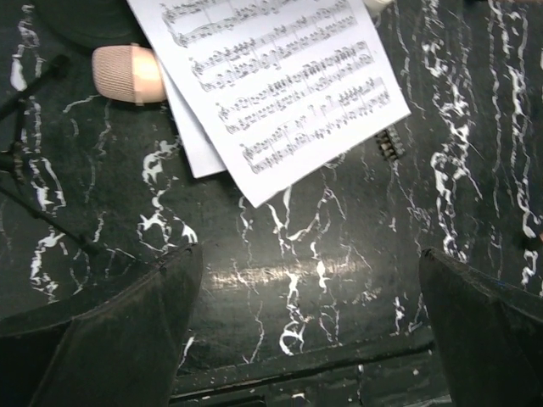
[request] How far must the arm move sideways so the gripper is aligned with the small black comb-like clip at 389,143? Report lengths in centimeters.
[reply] 8.8 centimeters to the right
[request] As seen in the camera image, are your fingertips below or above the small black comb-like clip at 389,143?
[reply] below
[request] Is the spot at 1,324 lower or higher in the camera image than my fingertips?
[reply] lower
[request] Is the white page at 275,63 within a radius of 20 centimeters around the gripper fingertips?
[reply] no
